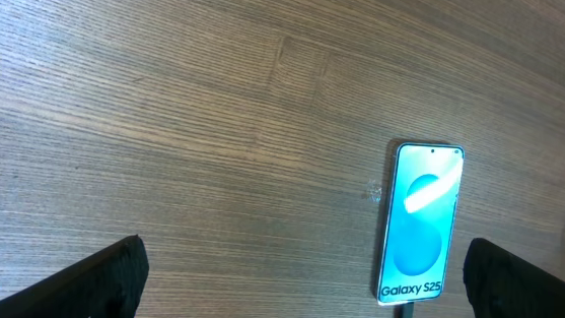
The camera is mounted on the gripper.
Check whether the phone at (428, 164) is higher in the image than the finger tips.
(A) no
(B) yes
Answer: (B) yes
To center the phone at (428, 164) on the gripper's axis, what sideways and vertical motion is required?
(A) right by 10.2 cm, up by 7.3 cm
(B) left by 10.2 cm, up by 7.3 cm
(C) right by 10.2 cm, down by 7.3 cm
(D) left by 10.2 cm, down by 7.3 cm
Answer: (C) right by 10.2 cm, down by 7.3 cm
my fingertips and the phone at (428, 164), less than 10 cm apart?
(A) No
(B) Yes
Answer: (A) No
